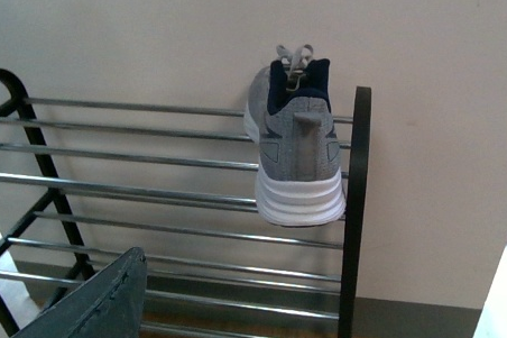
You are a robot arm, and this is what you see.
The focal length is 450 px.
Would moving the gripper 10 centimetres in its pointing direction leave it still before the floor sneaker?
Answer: yep
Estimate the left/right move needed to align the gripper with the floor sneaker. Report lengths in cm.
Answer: 1.4 centimetres to the left
